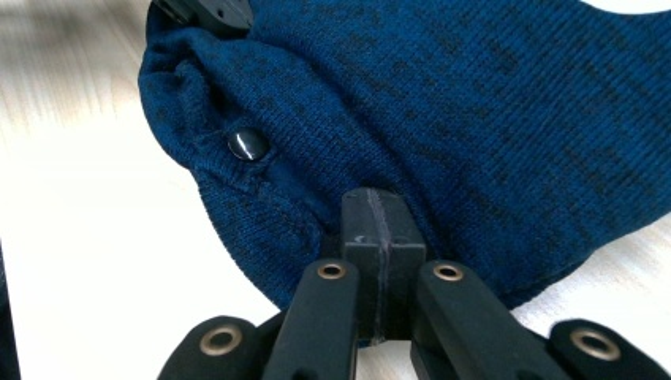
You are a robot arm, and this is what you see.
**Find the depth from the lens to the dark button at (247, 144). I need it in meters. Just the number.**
0.098

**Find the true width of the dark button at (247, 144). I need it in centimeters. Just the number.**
1.1

